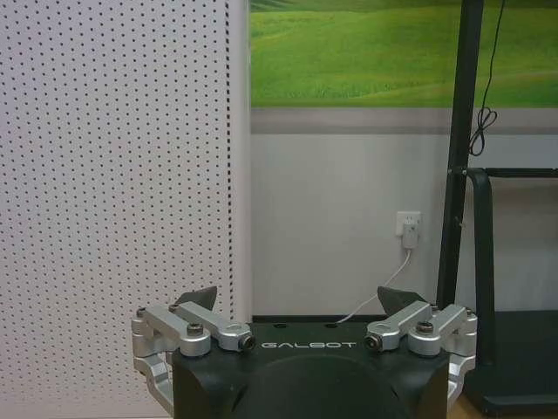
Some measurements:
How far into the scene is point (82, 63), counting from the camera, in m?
0.560
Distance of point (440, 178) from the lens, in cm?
113.4
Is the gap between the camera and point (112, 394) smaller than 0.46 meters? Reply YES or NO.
NO
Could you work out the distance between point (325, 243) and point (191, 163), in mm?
674
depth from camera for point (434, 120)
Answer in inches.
43.4
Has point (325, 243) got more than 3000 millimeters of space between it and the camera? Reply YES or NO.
NO
